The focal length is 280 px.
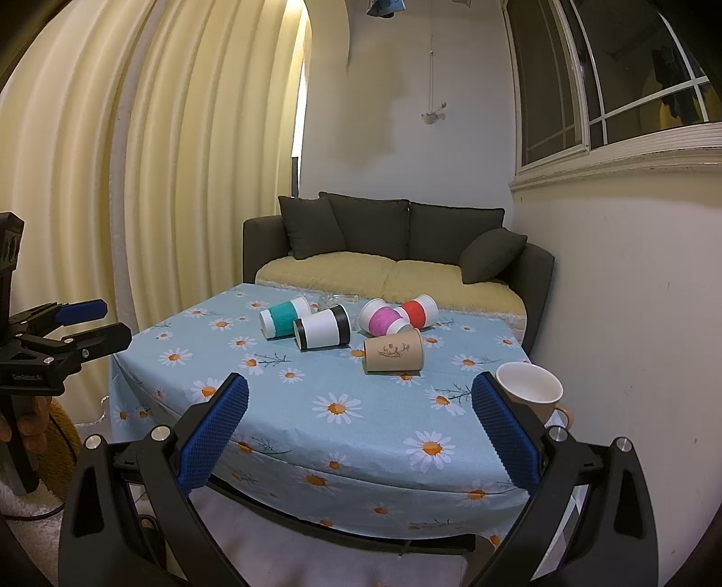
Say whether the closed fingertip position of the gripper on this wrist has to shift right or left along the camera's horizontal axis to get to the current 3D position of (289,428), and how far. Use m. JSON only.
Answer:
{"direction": "left", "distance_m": 0.083}

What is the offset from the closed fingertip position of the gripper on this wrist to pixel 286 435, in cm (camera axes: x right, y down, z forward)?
(-8.6, 12.6, 16.8)

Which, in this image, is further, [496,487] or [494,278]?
[494,278]

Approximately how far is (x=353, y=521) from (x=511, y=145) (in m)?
1.879

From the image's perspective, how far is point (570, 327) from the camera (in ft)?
2.352

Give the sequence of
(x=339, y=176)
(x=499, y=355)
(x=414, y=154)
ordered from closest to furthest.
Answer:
(x=499, y=355) < (x=414, y=154) < (x=339, y=176)

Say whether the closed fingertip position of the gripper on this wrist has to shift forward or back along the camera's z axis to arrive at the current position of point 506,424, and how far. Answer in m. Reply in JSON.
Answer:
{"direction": "back", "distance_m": 0.050}

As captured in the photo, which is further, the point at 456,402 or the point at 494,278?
the point at 494,278

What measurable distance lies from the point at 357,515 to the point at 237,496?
40.7 centimetres

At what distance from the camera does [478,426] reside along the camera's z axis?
0.310 meters

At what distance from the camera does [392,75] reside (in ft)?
4.428

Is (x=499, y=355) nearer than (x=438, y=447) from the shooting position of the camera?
No

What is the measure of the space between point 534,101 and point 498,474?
1.596 metres

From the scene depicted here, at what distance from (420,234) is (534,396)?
1287 millimetres

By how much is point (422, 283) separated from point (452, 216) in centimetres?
55.2

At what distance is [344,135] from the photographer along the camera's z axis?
1.576m

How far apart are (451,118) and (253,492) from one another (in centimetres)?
191.3

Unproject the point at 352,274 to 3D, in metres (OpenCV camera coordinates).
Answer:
(-0.020, -0.105, 1.140)

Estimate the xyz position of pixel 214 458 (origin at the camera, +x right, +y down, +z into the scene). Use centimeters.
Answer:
(-5.1, 5.6, 7.7)

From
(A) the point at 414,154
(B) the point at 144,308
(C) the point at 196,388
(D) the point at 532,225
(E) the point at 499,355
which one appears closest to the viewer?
(C) the point at 196,388

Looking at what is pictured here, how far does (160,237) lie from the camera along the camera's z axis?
0.880m

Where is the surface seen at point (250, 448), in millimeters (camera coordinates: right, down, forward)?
(-143, 197, 312)

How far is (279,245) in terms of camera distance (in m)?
1.279

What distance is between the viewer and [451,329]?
0.607m

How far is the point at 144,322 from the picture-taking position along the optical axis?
85.2cm

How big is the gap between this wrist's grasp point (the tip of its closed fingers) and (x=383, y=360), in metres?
0.290

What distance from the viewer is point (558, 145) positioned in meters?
0.787
